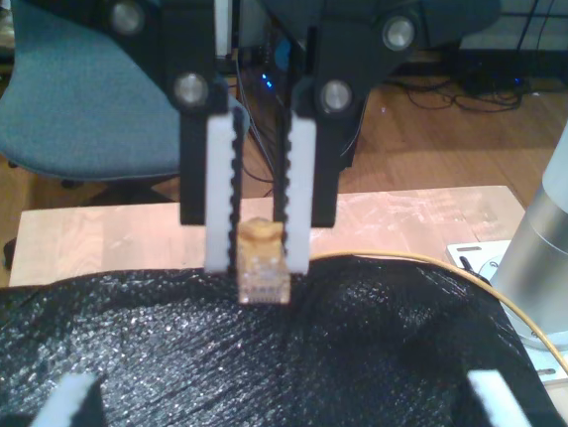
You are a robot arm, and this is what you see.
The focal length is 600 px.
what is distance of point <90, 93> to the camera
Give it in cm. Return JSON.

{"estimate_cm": 140.2}

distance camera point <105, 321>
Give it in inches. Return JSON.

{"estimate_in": 20.7}

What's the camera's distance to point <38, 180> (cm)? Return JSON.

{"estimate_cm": 195.2}

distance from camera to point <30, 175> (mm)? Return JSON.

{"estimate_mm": 1964}

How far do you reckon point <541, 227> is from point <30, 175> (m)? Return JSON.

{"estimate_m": 1.751}

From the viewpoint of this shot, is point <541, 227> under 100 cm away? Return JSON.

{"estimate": true}

